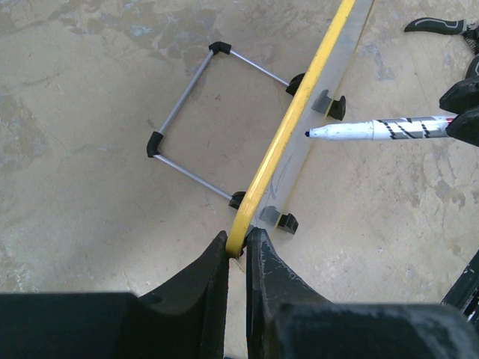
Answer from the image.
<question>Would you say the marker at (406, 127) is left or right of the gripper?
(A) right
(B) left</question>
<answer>A</answer>
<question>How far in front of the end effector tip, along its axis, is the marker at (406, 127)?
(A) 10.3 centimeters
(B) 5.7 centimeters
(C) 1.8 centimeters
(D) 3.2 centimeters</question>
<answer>D</answer>
